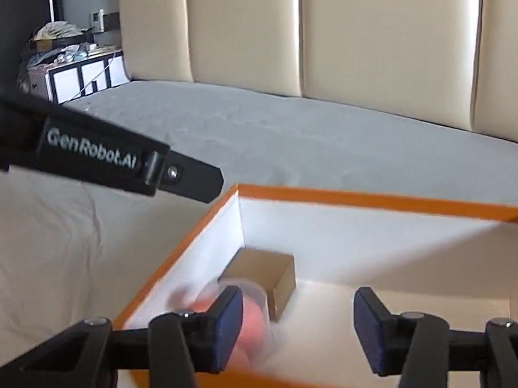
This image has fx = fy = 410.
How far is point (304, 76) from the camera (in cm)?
106.6
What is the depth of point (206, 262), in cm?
36.4
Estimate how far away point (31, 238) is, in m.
0.534
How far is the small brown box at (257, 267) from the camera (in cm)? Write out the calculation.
Actual size ≈ 7.2 cm
Endpoints: (238, 250), (290, 295)
Size in the image = sqrt((290 - 238)^2 + (295 - 250)^2) = 69 px
Distance from the camera = focal length * actual size / size in the image = 410 * 7.2 / 69 = 42.8 cm
